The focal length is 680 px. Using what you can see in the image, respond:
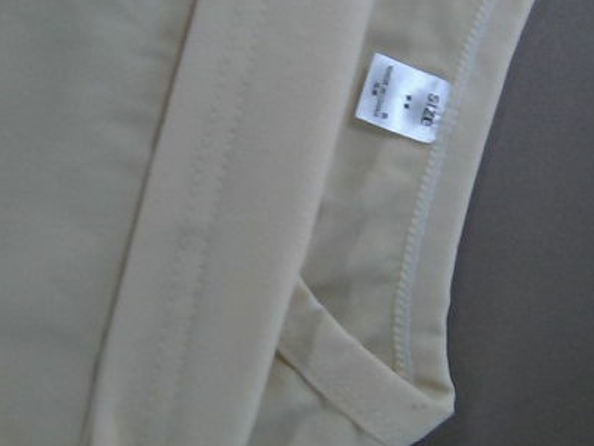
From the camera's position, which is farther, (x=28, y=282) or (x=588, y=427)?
(x=588, y=427)

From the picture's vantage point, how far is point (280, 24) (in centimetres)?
19.6

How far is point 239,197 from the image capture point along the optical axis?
19.1 centimetres

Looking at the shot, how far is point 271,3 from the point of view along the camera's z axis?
0.196 meters

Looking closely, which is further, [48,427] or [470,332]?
[470,332]

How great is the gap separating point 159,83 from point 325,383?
0.098 m

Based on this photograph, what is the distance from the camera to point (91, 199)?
191 mm

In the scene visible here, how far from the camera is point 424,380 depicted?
20.1 centimetres

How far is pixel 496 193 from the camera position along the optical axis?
0.697 ft

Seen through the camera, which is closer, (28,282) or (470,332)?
(28,282)

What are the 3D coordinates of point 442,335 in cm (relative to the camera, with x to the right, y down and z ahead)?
(4.4, 3.4, 20.3)

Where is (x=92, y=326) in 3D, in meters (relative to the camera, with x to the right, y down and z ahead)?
(-0.056, 0.028, 0.188)

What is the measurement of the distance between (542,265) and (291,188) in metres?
0.084

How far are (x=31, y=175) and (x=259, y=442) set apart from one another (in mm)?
97

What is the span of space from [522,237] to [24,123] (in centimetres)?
15.0

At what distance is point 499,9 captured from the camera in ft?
0.703

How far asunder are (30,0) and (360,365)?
136 millimetres

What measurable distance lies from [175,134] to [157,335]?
0.184 feet

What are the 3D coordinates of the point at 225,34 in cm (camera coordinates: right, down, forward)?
(-2.0, -5.3, 19.5)

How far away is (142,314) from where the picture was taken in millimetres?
188

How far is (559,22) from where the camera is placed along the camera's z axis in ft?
0.718
